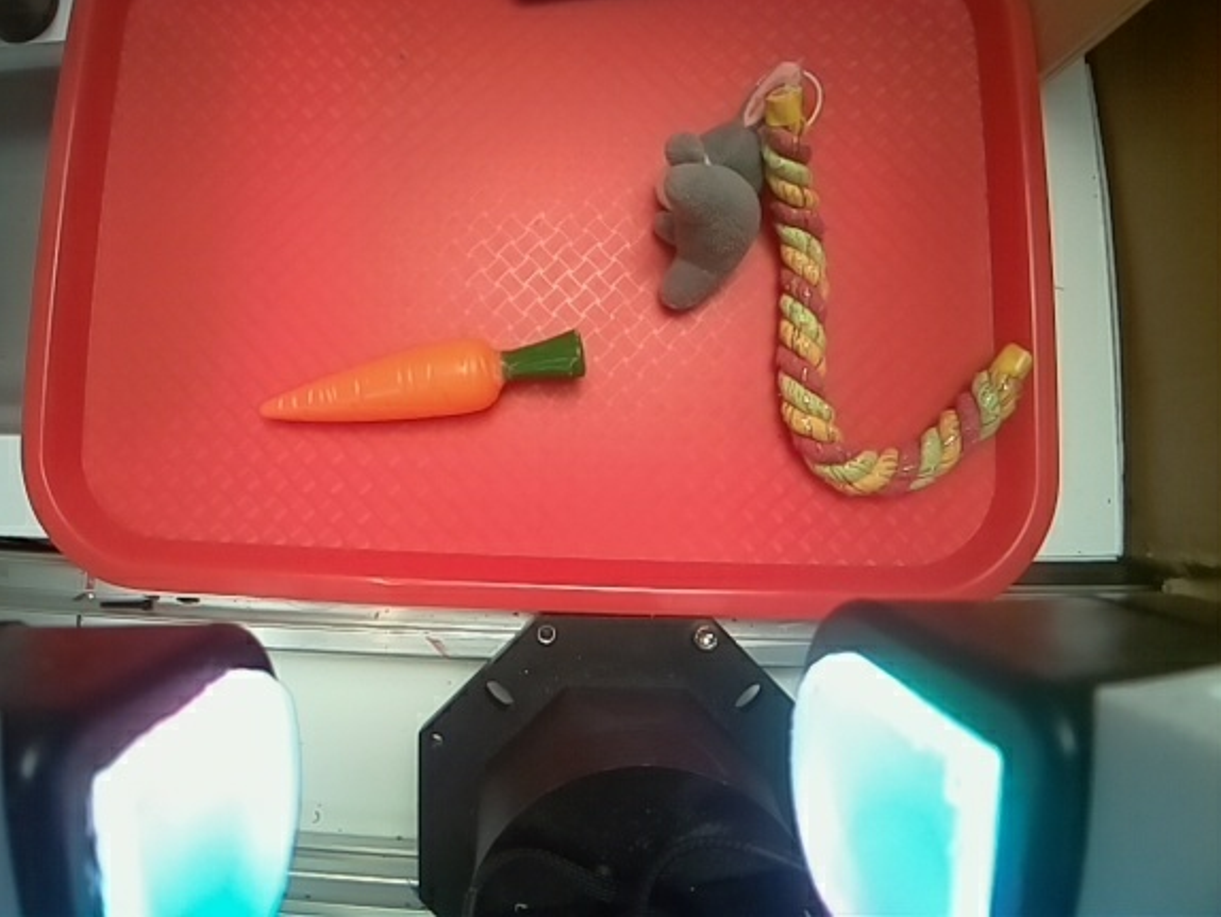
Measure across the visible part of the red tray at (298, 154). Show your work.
Actual span ≈ 41.2 cm
Opposite edges: (39, 258), (1047, 258)
Span in the image = 1047 − 39 = 1008 px
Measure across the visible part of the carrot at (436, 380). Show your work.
Actual span ≈ 12.2 cm
Opposite edges: (278, 396), (583, 366)
Span in the image = √((583 − 278)² + (396 − 366)²) = 306 px
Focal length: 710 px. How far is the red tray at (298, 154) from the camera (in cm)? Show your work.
Depth = focal length × actual span ÷ span in the image = 710 × 41.2 ÷ 1008 = 29.0 cm
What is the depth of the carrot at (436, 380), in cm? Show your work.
Depth = focal length × actual span ÷ span in the image = 710 × 12.2 ÷ 306 = 28.3 cm
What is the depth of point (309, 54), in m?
0.296
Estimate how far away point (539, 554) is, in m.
0.283
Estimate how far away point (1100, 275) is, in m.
0.289
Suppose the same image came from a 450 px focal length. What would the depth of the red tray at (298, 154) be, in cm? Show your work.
Depth = focal length × actual span ÷ span in the image = 450 × 41.2 ÷ 1008 = 18.4 cm
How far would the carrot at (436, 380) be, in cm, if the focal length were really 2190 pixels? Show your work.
Depth = focal length × actual span ÷ span in the image = 2190 × 12.2 ÷ 306 = 87.3 cm
